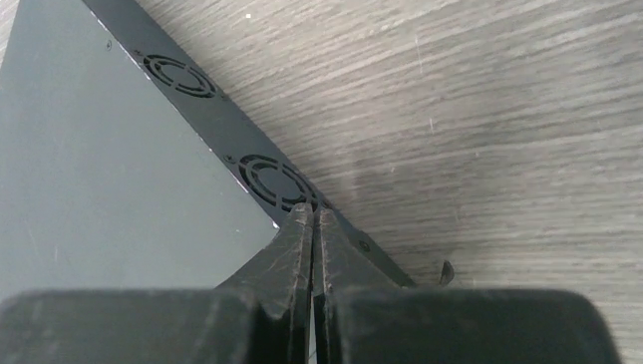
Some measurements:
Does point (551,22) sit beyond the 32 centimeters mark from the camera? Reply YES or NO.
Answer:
NO.
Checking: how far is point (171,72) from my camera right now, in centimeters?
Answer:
20.1
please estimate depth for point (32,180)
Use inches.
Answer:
9.8
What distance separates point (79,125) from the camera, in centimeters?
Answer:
21.9
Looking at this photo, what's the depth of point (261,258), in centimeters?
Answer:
9.8
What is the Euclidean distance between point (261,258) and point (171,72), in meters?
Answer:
0.137
